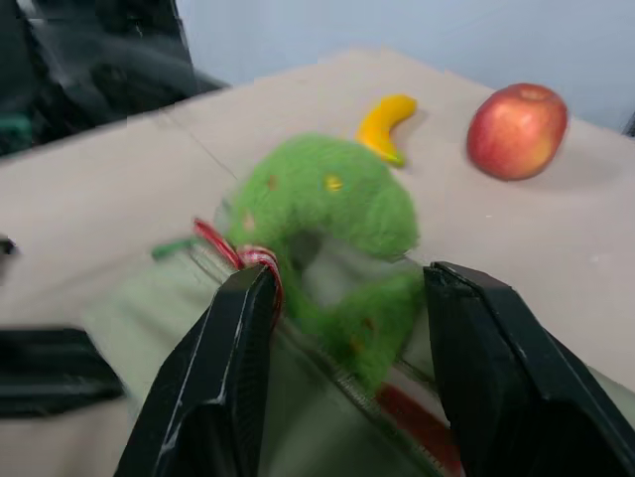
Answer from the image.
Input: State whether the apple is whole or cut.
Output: The apple is whole.
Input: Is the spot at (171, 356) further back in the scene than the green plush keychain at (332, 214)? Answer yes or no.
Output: No.
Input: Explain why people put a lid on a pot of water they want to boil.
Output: A lid traps heat and steam, so the water boils faster.
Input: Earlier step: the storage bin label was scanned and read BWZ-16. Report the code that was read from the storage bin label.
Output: BWZ-16
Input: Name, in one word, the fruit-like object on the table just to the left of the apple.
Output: Banana
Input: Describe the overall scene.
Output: Black gripper fingers frame a curved, fuzzy green plush item lying on a pale green fabric item. Behind it, a small yellow banana-shaped object and a red and yellow apple rest on a light-colored surface. The background is blurry, with a pale area at the top and dark shapes at the upper left.
